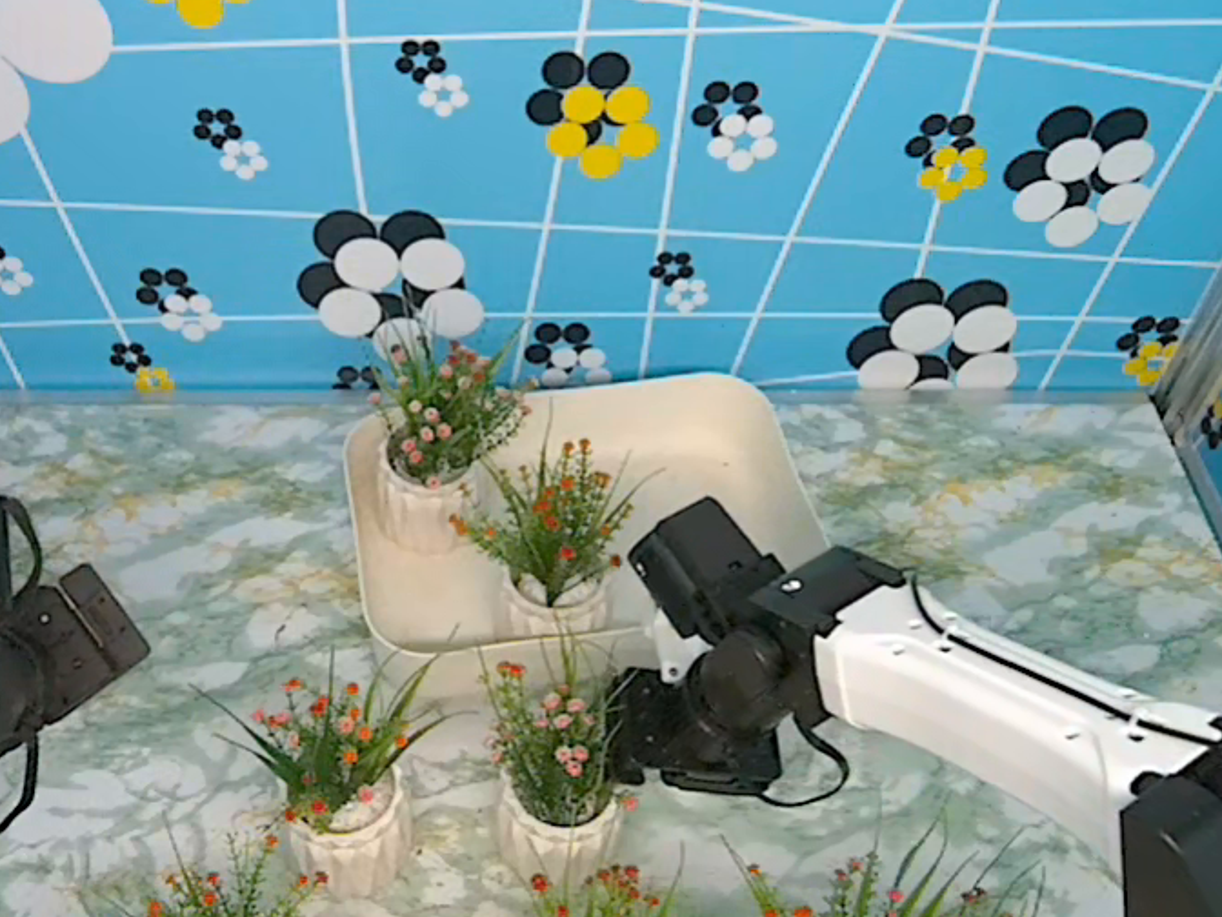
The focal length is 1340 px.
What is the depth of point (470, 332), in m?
1.222
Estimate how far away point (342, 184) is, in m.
1.099
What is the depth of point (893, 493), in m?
1.155
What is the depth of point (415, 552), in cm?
110.2
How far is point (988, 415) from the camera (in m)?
1.216
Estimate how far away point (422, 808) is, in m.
0.974
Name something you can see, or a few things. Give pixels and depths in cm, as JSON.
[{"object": "back left potted gypsophila", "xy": [442, 410], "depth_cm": 102.1}, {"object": "middle left potted gypsophila", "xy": [337, 750], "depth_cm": 85.1}]
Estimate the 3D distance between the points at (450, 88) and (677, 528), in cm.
45.8
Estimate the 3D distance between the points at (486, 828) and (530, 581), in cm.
18.7
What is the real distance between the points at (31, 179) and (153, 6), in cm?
20.1
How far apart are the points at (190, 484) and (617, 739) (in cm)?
50.4
